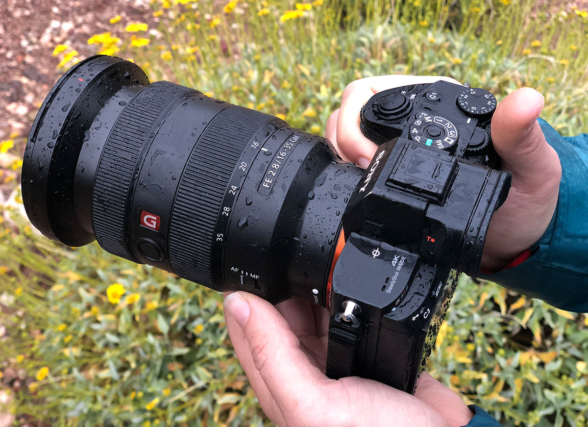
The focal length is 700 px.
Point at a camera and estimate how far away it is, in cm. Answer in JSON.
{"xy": [276, 200], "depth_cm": 26.5}
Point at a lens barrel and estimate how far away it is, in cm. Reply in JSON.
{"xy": [184, 182], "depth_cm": 27.2}
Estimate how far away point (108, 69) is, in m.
0.295
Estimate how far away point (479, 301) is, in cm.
39.7
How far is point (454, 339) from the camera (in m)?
0.369
